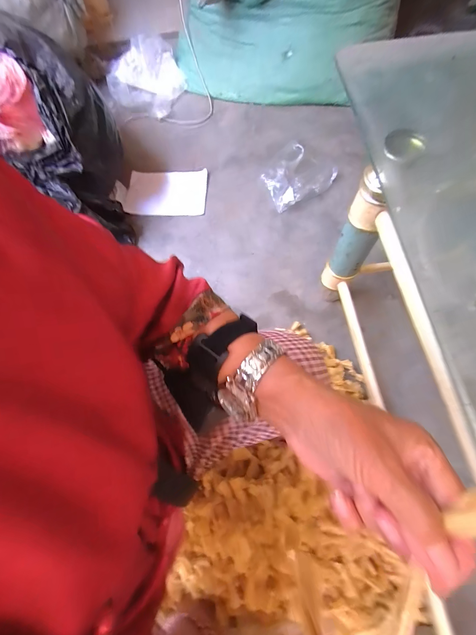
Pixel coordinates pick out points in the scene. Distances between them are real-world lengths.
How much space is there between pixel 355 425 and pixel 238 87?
1.381 metres

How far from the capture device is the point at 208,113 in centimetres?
111.7

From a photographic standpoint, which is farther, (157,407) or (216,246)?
(216,246)

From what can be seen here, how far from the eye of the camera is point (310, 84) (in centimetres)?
104.2

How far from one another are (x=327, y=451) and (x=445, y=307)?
0.225m

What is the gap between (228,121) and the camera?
3.587ft

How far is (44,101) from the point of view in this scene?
0.610 meters

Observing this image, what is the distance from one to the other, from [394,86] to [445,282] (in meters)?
0.359

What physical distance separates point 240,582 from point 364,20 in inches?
64.33

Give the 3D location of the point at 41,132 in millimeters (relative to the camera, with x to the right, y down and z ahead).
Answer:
(-478, -450, 650)

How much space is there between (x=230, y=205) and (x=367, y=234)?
1.739 ft

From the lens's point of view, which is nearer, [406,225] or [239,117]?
[406,225]

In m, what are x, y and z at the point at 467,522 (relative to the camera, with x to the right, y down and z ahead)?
(0.120, 0.107, 0.139)

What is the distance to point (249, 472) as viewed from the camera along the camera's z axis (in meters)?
0.448

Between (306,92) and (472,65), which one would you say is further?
(306,92)

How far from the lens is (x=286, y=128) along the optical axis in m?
1.082

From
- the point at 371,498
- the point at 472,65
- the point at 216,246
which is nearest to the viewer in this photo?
the point at 371,498

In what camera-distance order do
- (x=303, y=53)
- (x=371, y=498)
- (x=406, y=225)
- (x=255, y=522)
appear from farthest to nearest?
(x=303, y=53) → (x=255, y=522) → (x=406, y=225) → (x=371, y=498)

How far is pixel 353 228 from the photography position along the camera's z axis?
532 millimetres

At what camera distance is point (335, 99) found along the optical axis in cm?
105.0

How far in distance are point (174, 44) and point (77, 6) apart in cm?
43.9

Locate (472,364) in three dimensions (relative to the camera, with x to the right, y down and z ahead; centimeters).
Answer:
(22.8, 4.5, 26.0)

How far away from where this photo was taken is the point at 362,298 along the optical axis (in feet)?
2.520
